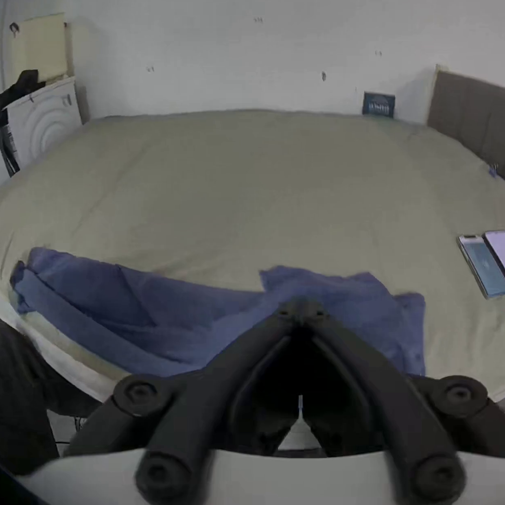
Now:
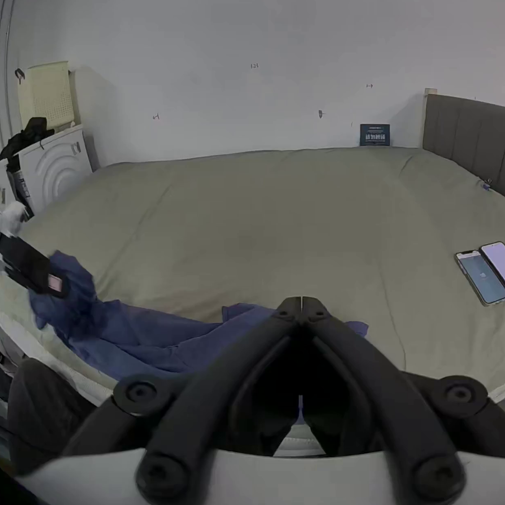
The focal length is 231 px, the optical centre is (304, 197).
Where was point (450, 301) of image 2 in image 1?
[450, 288]
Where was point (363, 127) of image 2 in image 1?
[367, 95]
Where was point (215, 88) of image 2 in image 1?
[215, 41]
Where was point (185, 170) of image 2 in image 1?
[175, 124]
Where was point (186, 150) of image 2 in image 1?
[179, 105]
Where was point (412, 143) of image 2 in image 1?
[417, 118]
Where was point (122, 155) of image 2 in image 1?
[113, 108]
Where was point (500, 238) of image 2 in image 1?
out of view
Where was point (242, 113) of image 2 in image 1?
[241, 69]
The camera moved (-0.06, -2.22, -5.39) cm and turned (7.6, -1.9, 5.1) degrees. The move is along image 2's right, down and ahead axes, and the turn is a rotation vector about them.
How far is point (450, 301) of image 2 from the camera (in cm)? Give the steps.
Same point in image 1: (450, 288)
Lens distortion: too large to triangulate
Depth by eye: about 32.7 cm
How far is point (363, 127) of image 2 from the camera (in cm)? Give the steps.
Same point in image 1: (367, 95)
Lens distortion: too large to triangulate
Depth by eye: about 121.8 cm
